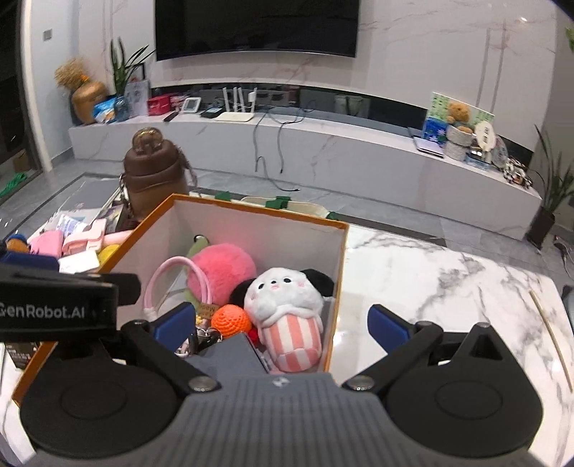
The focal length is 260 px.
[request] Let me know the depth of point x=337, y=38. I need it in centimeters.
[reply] The depth is 100.8 centimeters.
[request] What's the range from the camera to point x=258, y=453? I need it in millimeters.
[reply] Approximately 36 millimeters.
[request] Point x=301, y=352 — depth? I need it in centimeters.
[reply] It's roughly 22.7 centimeters from the lens.
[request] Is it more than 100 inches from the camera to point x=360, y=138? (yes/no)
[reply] no
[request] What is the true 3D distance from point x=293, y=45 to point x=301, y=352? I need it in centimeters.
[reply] Just about 138.4 centimeters.
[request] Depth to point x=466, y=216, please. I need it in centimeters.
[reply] About 120.3 centimeters from the camera.
